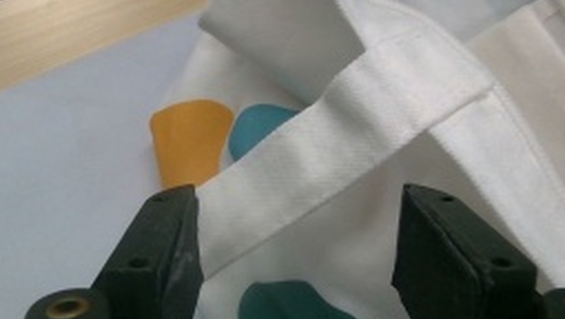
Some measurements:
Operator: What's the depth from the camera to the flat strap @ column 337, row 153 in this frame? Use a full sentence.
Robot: The z-distance from the camera to the flat strap @ column 337, row 153 is 11.0 centimetres.
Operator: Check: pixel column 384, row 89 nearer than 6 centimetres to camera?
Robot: no
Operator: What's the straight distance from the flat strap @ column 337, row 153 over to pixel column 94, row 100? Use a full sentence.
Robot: The distance separating the flat strap @ column 337, row 153 and pixel column 94, row 100 is roughly 26.5 centimetres.
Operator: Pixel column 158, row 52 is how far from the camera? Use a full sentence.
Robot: Looking through the camera, pixel column 158, row 52 is about 36.5 centimetres away.
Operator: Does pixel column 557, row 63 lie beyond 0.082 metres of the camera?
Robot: yes
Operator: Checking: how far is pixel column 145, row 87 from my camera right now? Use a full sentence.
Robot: From where the picture was taken, pixel column 145, row 87 is about 34.5 centimetres away.
